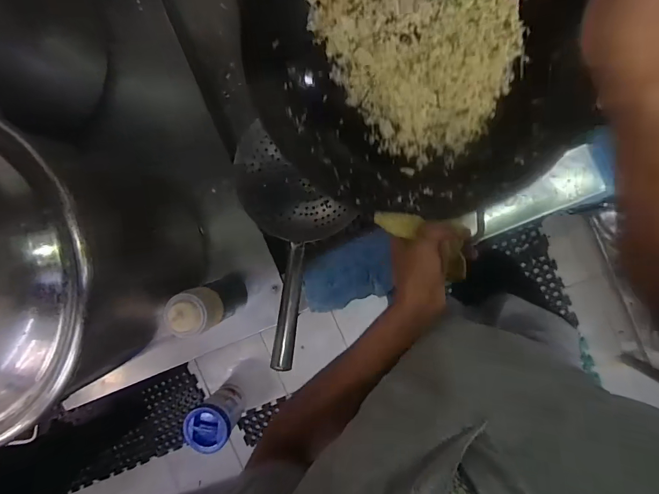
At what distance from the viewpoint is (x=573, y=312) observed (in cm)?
135.4

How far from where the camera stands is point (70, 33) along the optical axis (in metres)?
0.703

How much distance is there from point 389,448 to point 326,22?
52.5 centimetres

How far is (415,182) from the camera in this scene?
1.819 ft

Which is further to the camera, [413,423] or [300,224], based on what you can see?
[300,224]

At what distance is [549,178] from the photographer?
61.5 centimetres

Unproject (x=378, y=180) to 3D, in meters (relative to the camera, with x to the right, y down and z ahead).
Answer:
(0.070, -0.095, 0.552)

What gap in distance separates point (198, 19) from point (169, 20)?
57mm

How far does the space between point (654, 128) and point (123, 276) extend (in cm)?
64.5

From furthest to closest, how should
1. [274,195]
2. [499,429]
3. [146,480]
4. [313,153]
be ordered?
[146,480]
[274,195]
[313,153]
[499,429]

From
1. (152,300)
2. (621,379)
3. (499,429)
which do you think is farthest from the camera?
(621,379)

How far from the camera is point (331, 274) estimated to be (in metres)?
0.680

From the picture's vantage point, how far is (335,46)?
0.549 m

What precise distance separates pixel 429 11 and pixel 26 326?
0.640 m

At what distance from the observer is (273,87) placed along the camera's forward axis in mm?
515

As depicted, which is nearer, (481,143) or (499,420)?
(499,420)

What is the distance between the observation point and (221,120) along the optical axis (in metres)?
0.730

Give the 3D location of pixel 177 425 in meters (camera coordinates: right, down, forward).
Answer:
(-0.671, 0.786, 1.704)

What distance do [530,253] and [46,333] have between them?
1.397m

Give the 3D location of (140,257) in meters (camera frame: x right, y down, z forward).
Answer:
(-0.312, 0.017, 0.639)

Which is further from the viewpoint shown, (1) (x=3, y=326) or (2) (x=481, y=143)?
(2) (x=481, y=143)

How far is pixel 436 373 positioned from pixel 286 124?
0.367 m

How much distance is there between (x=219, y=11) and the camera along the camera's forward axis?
761 millimetres
